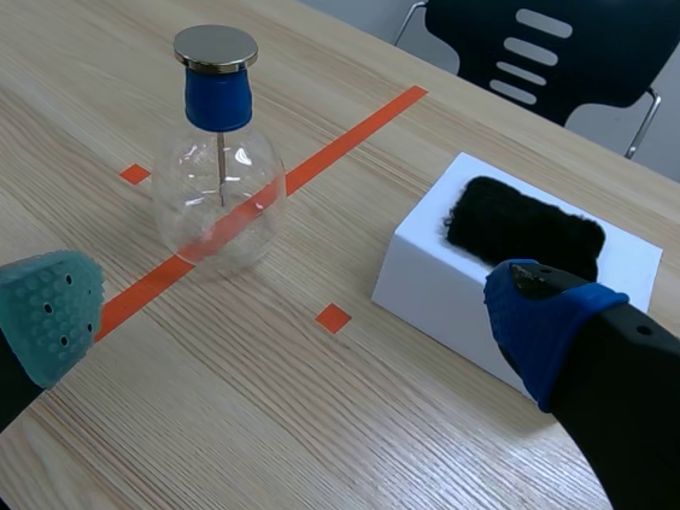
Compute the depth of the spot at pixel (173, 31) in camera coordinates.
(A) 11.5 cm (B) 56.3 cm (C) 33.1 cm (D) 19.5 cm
B

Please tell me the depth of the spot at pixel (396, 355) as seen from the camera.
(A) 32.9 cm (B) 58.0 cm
A

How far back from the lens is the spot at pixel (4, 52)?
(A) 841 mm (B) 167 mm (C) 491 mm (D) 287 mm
C

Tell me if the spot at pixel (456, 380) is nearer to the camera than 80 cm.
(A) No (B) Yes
B

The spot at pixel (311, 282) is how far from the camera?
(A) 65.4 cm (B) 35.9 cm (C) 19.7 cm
B

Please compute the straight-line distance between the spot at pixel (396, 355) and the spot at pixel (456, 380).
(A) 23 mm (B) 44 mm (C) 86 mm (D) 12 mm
B

